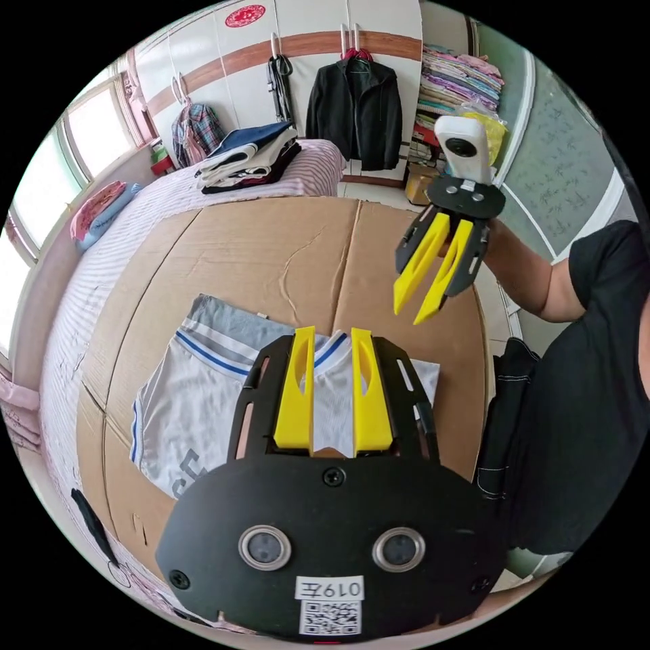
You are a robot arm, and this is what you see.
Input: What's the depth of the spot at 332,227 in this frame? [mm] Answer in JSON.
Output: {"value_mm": 523}
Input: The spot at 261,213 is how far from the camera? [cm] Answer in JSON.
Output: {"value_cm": 58.4}
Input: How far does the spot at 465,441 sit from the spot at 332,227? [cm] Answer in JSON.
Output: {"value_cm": 64.7}
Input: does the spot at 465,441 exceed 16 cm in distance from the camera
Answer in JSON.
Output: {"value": true}
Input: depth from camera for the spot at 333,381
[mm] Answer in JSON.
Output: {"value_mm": 342}
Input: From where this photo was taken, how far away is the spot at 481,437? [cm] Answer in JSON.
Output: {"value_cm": 30.4}
